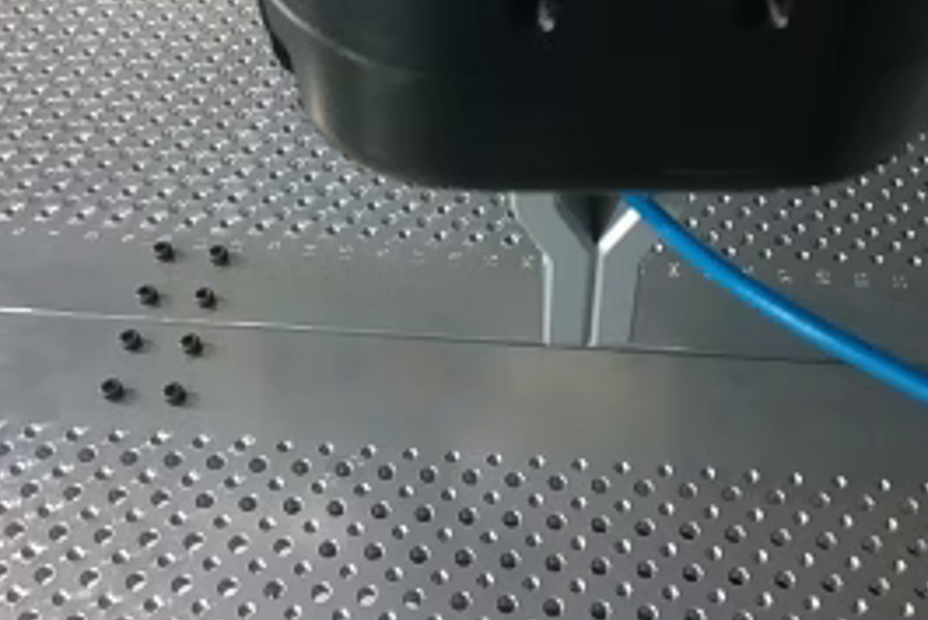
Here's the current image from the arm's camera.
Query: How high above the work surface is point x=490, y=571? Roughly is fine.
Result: 0 cm
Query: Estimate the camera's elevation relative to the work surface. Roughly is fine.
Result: 44 cm
